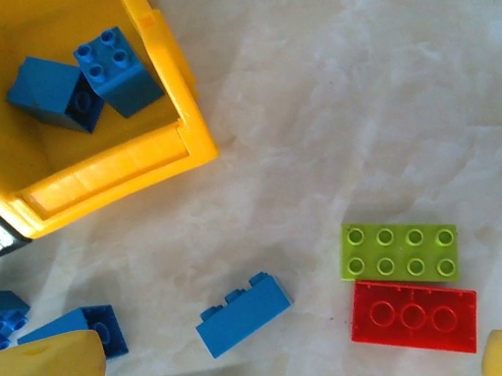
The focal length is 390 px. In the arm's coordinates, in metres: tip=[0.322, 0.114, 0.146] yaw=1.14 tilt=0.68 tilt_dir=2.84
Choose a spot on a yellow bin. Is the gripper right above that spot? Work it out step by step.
Yellow bin: pixel (115, 176)
Where the gripper would land: (317, 316)
Gap right in the picture ≈ -0.109 m
Gap up in the picture ≈ 0.077 m
Picture right, in the arm's axes = (cos(yaw), sin(yaw)) = (cos(1.14), sin(1.14)) = (0.418, 0.909)
Picture up, in the arm's axes = (-sin(yaw), cos(yaw)) = (-0.909, 0.418)
Move = gap right × picture right + gap up × picture up = -0.109 × (0.418, 0.909) + 0.077 × (-0.909, 0.418) = (-0.116, -0.067) m
Target = tip + move = (0.322, 0.114) + (-0.116, -0.067) = (0.206, 0.047) m
Length of the move = √((-0.116)² + (-0.067)²) = 0.134 m
Lined up (within 0.02 m)? 0.134 ≥ 0.02, so no
